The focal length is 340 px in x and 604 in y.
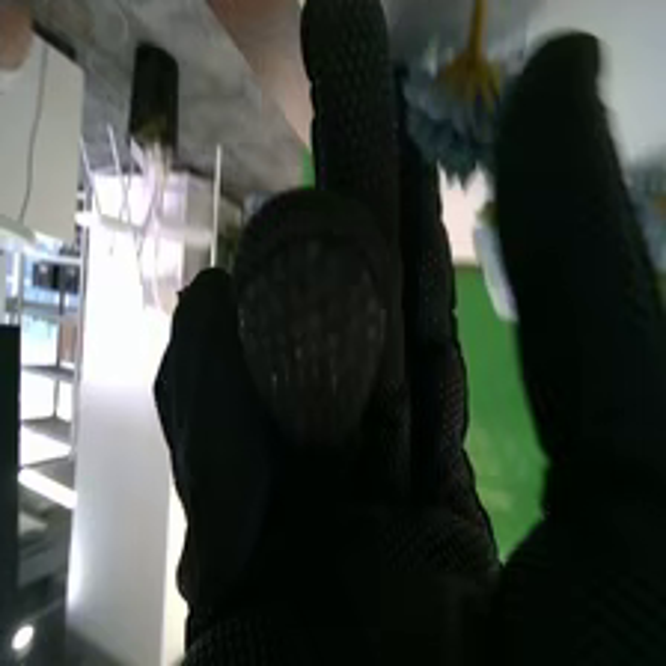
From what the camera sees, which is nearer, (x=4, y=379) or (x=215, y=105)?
(x=4, y=379)

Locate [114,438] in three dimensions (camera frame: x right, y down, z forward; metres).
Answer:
(-1.734, 0.474, 2.602)

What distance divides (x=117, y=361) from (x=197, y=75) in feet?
5.16

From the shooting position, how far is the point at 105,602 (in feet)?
8.44

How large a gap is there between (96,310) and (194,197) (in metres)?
0.96

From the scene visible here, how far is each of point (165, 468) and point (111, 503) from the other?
0.50m

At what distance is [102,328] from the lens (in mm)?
2665

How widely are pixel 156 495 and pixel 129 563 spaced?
14.74 inches

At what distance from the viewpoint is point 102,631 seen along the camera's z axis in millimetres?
2572

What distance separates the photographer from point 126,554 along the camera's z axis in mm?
2547

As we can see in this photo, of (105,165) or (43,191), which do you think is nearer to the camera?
(43,191)

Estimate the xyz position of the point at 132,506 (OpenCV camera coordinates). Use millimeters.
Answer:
(-1561, 758, 2549)

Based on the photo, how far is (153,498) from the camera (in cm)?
251.9

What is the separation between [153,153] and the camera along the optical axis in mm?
1692

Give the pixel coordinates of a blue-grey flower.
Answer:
[450,123]

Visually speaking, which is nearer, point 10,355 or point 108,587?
point 10,355

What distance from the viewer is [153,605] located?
8.154ft

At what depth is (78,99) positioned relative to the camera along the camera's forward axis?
172.4cm
